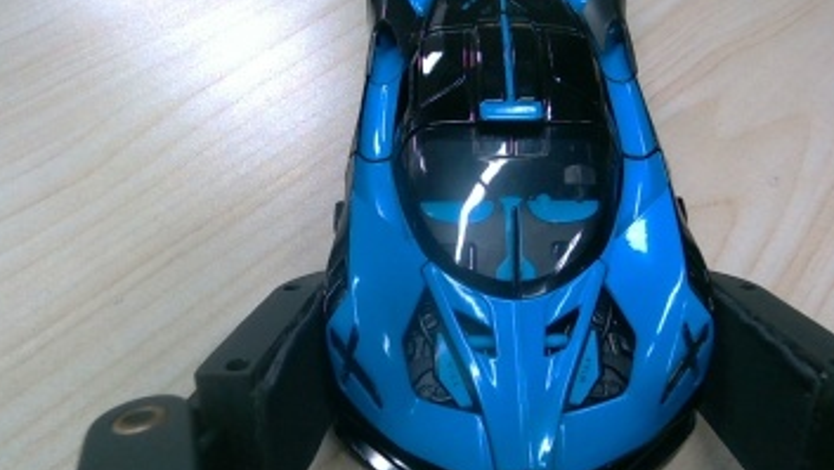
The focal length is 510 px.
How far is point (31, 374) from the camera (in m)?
0.10
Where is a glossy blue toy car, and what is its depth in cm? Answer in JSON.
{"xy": [516, 298], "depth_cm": 7.5}
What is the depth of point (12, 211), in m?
0.13
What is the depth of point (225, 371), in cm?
6.3
